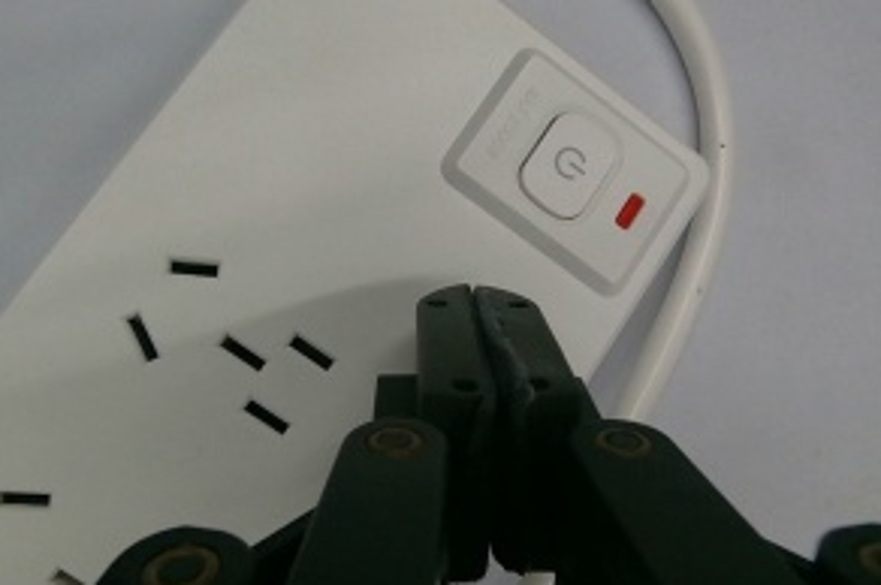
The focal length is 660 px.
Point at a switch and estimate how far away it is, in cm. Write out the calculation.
Position in the image: (565, 170)
Edge pixels: (541, 207), (596, 124)
Size in the image = sqrt((596 - 541)**2 + (207 - 124)**2) = 100 px
Physical size ~ 1.8 cm
Distance = focal length * physical size / size in the image = 660 * 1.8 / 100 = 11.9 cm
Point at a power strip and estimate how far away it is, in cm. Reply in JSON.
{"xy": [333, 182], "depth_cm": 11.0}
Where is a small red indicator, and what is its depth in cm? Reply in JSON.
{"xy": [632, 209], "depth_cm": 11.7}
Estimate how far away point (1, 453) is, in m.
0.10
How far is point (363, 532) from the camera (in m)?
0.06
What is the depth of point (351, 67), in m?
0.11
